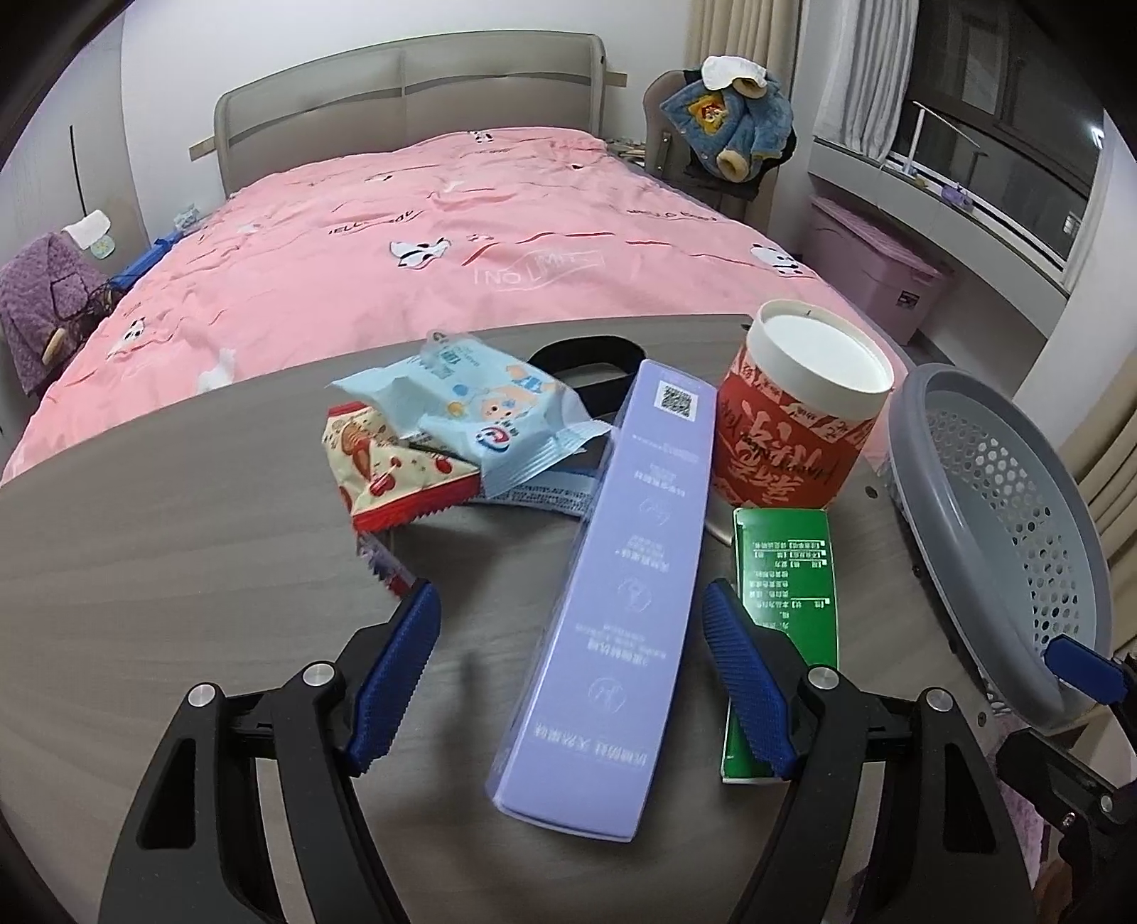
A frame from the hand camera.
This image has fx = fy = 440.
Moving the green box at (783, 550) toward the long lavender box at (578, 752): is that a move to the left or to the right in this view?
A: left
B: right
A: left
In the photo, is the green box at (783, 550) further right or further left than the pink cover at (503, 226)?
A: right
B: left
A: right
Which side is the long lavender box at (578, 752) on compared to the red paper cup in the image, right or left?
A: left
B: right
A: left
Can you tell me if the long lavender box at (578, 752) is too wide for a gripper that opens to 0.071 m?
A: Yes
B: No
B: No
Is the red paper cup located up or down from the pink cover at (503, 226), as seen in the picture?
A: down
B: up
A: down
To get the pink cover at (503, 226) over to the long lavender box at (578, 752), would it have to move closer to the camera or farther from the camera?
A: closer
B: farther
A: closer
